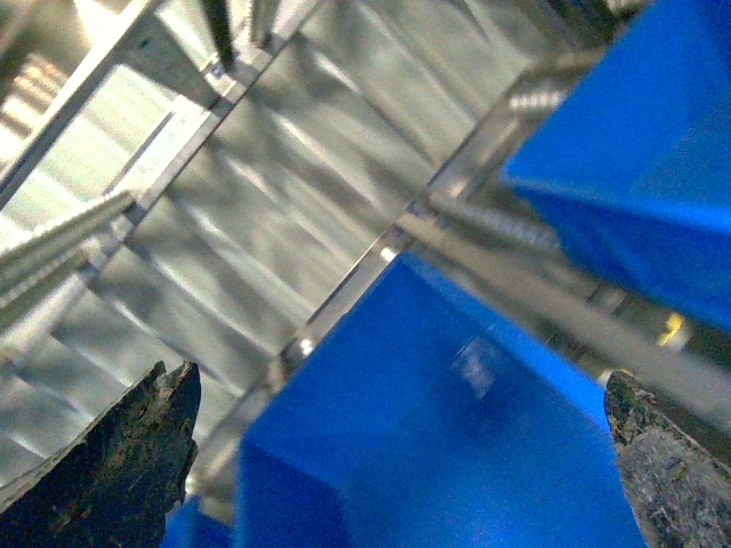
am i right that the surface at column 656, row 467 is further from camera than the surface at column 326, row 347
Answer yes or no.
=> no
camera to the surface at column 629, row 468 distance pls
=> 3.5 in
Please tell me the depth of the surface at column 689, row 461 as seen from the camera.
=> 3.0 in
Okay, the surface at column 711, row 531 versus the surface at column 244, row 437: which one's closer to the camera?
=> the surface at column 711, row 531
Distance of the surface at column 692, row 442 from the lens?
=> 2.9 in
